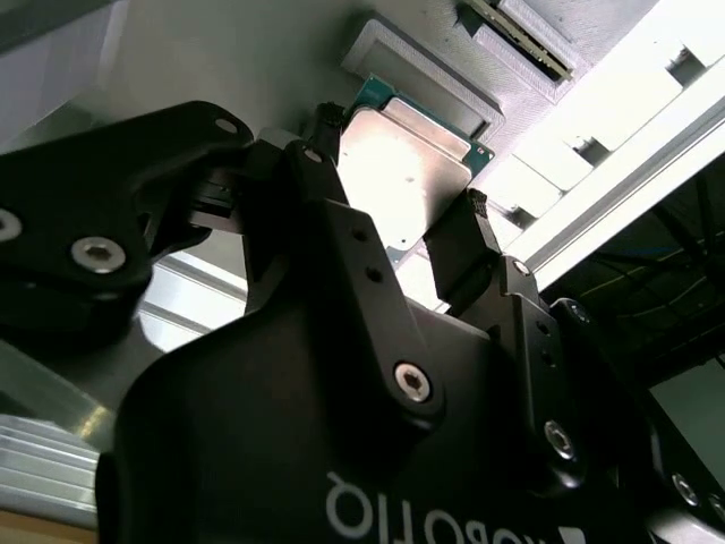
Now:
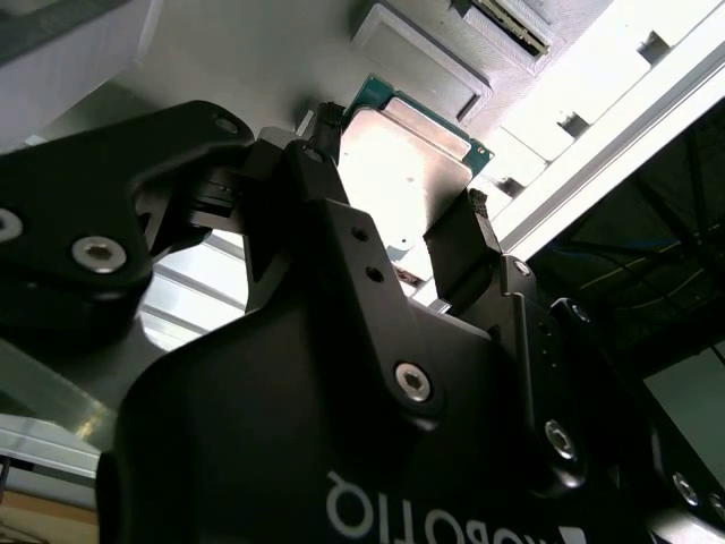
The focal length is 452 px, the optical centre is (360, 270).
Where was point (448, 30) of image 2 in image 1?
[453, 48]
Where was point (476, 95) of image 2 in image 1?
[485, 122]
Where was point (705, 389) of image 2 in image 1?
[709, 400]
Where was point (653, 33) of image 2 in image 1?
[685, 50]
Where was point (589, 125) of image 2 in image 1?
[610, 152]
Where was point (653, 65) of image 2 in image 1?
[684, 86]
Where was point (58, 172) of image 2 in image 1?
on the gripper
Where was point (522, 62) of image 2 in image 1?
[540, 87]
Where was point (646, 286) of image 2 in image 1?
[648, 293]
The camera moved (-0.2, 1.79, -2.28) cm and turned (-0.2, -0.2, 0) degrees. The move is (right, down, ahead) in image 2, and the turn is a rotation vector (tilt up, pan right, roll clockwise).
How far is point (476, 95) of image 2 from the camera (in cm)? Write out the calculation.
In image 1: (485, 122)
Lens distortion: small
With the camera's turn undone = (485, 122) rotated by (0.2, 0.2, 0) degrees = (487, 120)
Parallax in y = 120 - 95 = 25 px
Pixels from centre = 120 - 270 = -150 px
Depth = (focal length * move down - pixels from centre * move ahead) / parallax = (452 * 1.79 - (-150) * (-2.28)) / 25 = (809.08 - 342) / 25 = 467.08 / 25 = 18.7 cm
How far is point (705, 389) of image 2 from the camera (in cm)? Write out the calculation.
In image 1: (709, 400)
Lens distortion: too large to triangulate
Depth ≈ 109.3 cm
